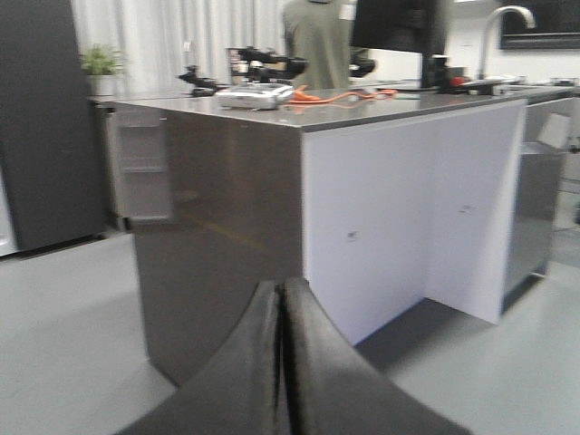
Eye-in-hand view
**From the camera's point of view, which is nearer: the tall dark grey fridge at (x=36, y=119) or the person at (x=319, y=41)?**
The person.

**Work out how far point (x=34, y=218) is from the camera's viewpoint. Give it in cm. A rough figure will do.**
244 centimeters.

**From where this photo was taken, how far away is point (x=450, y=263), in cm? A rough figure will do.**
193 centimeters.

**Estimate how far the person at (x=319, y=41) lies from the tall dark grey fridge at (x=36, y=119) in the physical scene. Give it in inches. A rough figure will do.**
60 inches.

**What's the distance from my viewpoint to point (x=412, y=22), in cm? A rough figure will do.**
173 centimeters.

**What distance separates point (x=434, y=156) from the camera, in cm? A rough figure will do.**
185 centimeters.

